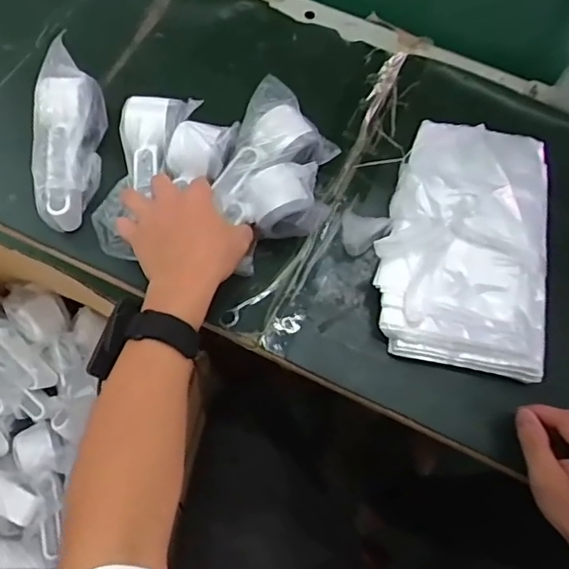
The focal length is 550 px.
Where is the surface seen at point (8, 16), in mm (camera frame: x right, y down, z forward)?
(-340, -330, 671)

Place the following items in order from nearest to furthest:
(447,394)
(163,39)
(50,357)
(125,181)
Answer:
(447,394) < (125,181) < (163,39) < (50,357)

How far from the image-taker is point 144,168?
0.532 meters

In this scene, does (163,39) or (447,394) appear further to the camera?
(163,39)

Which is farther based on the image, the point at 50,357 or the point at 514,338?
the point at 50,357

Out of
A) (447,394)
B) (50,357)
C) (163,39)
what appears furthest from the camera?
(50,357)

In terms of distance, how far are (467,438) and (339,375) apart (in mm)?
130

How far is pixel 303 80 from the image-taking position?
2.143 feet

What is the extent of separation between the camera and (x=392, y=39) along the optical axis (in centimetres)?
67.4

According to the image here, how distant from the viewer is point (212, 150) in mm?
515

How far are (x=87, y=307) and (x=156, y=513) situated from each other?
464 mm

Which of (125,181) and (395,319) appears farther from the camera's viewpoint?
(125,181)

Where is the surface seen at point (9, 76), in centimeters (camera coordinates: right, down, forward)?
(-32.0, -24.2, 63.5)

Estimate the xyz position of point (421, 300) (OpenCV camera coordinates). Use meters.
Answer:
(0.128, 0.015, 0.509)

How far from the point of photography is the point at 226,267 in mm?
485

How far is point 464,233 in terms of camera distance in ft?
1.713

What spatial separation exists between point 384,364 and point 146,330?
229 millimetres

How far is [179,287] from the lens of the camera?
1.474 feet

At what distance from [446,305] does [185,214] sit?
0.253 meters

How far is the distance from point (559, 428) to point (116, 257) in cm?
43.6

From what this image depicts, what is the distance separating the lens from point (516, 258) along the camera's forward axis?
527 millimetres

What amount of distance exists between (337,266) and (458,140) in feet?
0.588

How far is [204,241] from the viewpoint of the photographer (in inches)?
18.13
